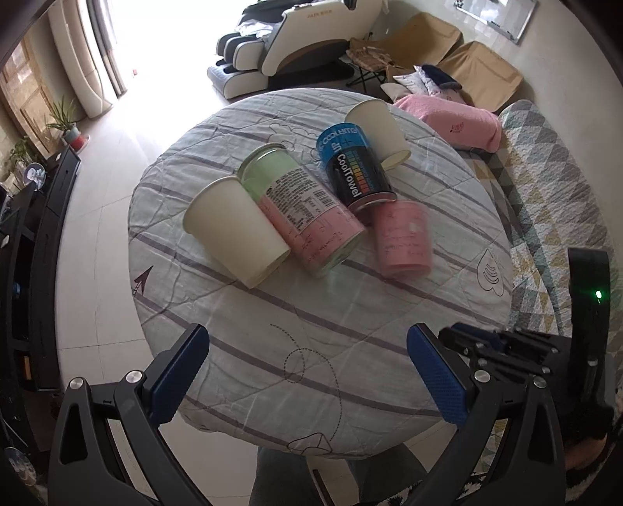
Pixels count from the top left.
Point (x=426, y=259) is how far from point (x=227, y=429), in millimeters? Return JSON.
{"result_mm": 258}
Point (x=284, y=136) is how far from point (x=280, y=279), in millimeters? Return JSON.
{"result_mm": 214}
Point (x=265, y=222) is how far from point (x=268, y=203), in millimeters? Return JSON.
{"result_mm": 21}
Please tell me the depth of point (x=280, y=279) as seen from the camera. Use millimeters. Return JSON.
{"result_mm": 241}
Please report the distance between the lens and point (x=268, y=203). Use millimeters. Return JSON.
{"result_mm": 217}
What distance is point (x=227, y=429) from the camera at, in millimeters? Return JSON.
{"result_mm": 180}
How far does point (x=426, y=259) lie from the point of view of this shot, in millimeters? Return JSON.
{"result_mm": 214}
